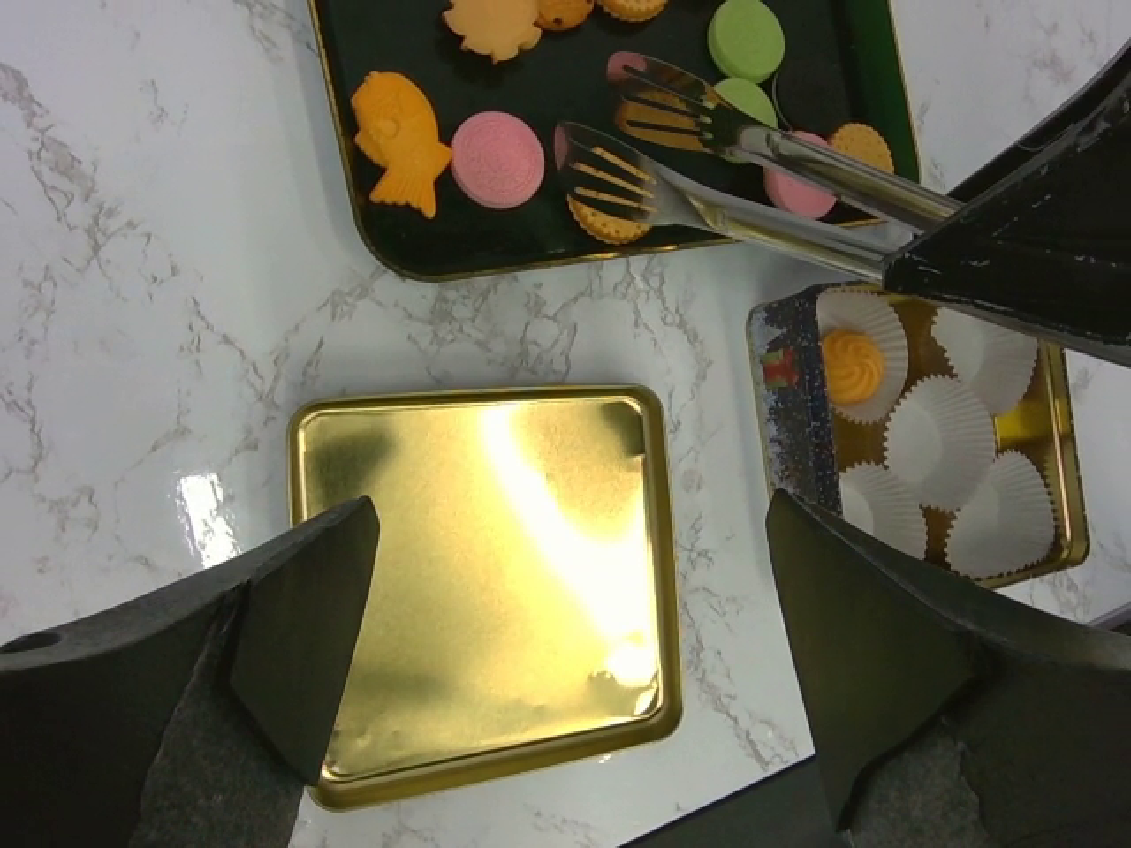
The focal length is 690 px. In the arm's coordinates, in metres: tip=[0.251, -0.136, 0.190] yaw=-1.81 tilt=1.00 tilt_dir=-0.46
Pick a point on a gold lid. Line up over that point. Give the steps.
Gold lid: at (478, 583)
Spot straight below the gripper: (445, 498)
Gap right in the picture ≈ 0.016 m
Gap up in the picture ≈ -0.039 m
Picture right, in the arm's axes = (cos(yaw), sin(yaw)) = (cos(-1.81), sin(-1.81)) = (-0.237, -0.972)
Picture up, in the arm's axes = (-sin(yaw), cos(yaw)) = (0.972, -0.237)
Move = gap right × picture right + gap up × picture up = 0.016 × (-0.237, -0.972) + (-0.039) × (0.972, -0.237) = (-0.042, -0.006) m
Target = tip + move = (0.251, -0.136) + (-0.042, -0.006) = (0.209, -0.142) m
Length of the move = √((-0.042)² + (-0.006)²) = 0.042 m
Already lined up (within 0.02 m)? 0.042 ≥ 0.02, so no
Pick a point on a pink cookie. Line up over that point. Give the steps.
Pink cookie: at (497, 158)
Spot straight below the gripper: (445, 498)
Gap right in the picture ≈ 0.020 m
Gap up in the picture ≈ 0.158 m
Picture right, in the arm's axes = (cos(yaw), sin(yaw)) = (cos(-1.81), sin(-1.81)) = (-0.237, -0.972)
Picture up, in the arm's axes = (-sin(yaw), cos(yaw)) = (0.972, -0.237)
Move = gap right × picture right + gap up × picture up = 0.020 × (-0.237, -0.972) + 0.158 × (0.972, -0.237) = (0.149, -0.057) m
Target = tip + move = (0.251, -0.136) + (0.149, -0.057) = (0.400, -0.193) m
Length of the move = √(0.149² + (-0.057)²) = 0.160 m
Already lined up (within 0.02 m)? 0.160 ≥ 0.02, so no
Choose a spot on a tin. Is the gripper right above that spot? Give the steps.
Tin: at (773, 433)
Spot straight below the gripper: (445, 498)
Gap right in the picture ≈ 0.170 m
Gap up in the picture ≈ 0.032 m
Picture right, in the arm's axes = (cos(yaw), sin(yaw)) = (cos(-1.81), sin(-1.81)) = (-0.237, -0.972)
Picture up, in the arm's axes = (-sin(yaw), cos(yaw)) = (0.972, -0.237)
Move = gap right × picture right + gap up × picture up = 0.170 × (-0.237, -0.972) + 0.032 × (0.972, -0.237) = (-0.009, -0.173) m
Target = tip + move = (0.251, -0.136) + (-0.009, -0.173) = (0.242, -0.309) m
Length of the move = √((-0.009)² + (-0.173)²) = 0.173 m
Lined up (within 0.02 m)? 0.173 ≥ 0.02, so no
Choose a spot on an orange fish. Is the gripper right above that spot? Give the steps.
Orange fish: at (398, 142)
Spot straight below the gripper: (445, 498)
Gap right in the picture ≈ -0.025 m
Gap up in the picture ≈ 0.154 m
Picture right, in the arm's axes = (cos(yaw), sin(yaw)) = (cos(-1.81), sin(-1.81)) = (-0.237, -0.972)
Picture up, in the arm's axes = (-sin(yaw), cos(yaw)) = (0.972, -0.237)
Move = gap right × picture right + gap up × picture up = -0.025 × (-0.237, -0.972) + 0.154 × (0.972, -0.237) = (0.156, -0.012) m
Target = tip + move = (0.251, -0.136) + (0.156, -0.012) = (0.407, -0.148) m
Length of the move = √(0.156² + (-0.012)²) = 0.156 m
Lined up (within 0.02 m)? 0.156 ≥ 0.02, so no
